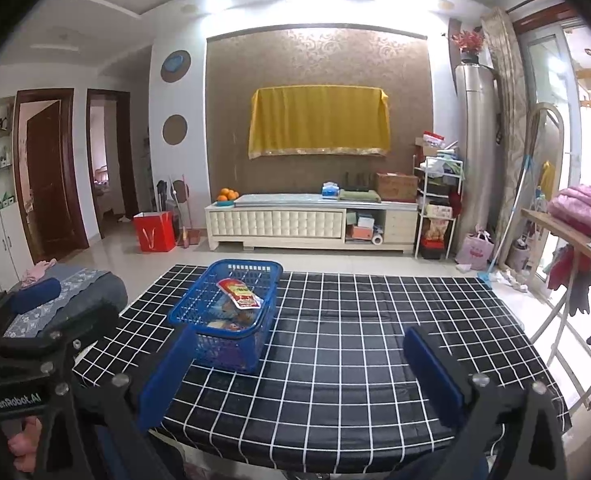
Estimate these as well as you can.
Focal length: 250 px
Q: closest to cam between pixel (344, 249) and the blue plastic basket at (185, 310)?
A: blue plastic basket at (185, 310)
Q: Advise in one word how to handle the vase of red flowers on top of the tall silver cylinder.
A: Gently
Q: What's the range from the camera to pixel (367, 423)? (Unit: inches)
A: 12.1
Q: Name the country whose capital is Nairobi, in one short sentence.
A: Nairobi is the capital of Kenya.
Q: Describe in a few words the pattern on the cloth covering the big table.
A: White grid lines on black
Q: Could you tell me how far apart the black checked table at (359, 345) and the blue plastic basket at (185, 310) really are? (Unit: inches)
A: 14.7
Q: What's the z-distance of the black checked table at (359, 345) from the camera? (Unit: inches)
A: 19.3
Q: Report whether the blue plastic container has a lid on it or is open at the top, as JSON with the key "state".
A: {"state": "open"}
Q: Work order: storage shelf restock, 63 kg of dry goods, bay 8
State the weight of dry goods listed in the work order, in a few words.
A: 63 kg
